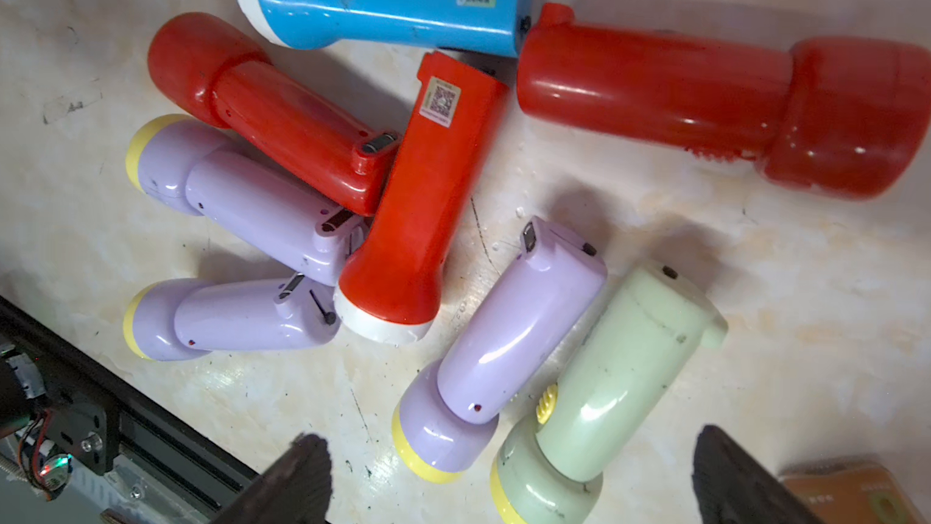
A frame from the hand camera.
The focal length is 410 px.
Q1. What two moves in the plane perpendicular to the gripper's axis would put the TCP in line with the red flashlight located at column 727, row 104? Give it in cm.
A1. Right 6.7 centimetres / up 6.1 centimetres

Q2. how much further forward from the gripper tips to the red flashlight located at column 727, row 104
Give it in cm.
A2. 6.9 centimetres

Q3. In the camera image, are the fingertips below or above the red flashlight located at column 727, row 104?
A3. Below

